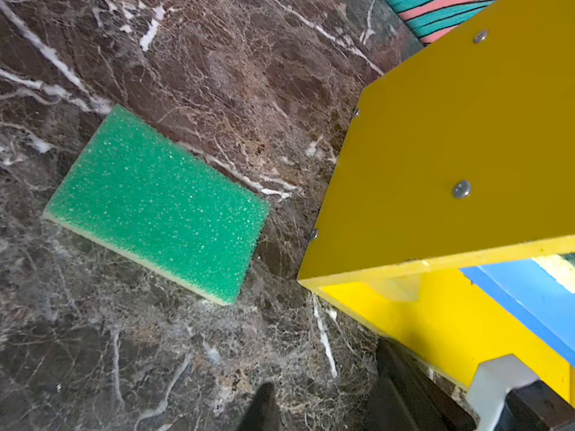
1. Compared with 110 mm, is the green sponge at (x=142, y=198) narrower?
Yes
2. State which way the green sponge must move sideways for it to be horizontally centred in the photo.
Right
